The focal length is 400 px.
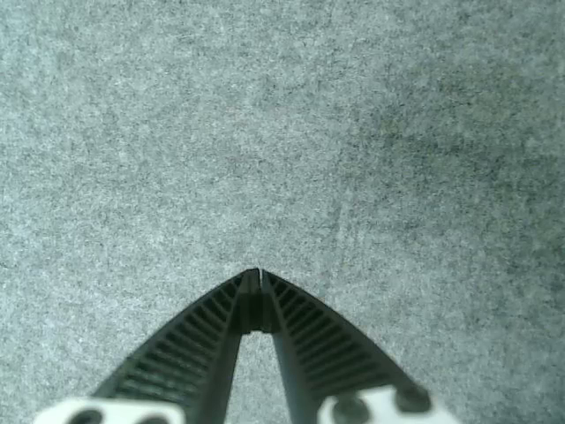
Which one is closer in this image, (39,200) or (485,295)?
(485,295)

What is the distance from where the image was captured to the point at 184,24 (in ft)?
0.782

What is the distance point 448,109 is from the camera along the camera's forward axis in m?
0.222

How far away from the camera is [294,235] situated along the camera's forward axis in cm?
23.9

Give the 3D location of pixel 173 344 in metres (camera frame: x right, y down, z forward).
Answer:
(-0.025, 0.031, 0.095)

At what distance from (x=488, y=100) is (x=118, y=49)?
0.716 ft

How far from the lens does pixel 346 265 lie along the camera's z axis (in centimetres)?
23.7

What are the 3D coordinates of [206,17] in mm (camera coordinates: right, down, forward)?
(-44, -115, 236)

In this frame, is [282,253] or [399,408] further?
[282,253]

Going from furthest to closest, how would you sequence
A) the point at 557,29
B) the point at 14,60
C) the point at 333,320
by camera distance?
the point at 14,60
the point at 557,29
the point at 333,320

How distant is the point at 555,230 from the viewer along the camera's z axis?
219 millimetres

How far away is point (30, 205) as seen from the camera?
26.4 cm

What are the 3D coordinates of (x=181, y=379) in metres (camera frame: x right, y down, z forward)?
(-0.021, 0.035, 0.084)

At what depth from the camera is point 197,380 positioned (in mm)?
83

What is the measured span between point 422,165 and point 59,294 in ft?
0.803

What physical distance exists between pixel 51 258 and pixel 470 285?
10.33 inches

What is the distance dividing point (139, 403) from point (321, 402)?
35mm

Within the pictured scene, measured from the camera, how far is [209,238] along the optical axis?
248 mm

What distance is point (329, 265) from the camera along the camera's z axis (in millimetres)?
238

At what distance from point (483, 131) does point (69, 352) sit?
0.961 ft

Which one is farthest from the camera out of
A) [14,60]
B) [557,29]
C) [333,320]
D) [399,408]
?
[14,60]

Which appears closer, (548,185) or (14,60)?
(548,185)

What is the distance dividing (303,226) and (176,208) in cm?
8.0
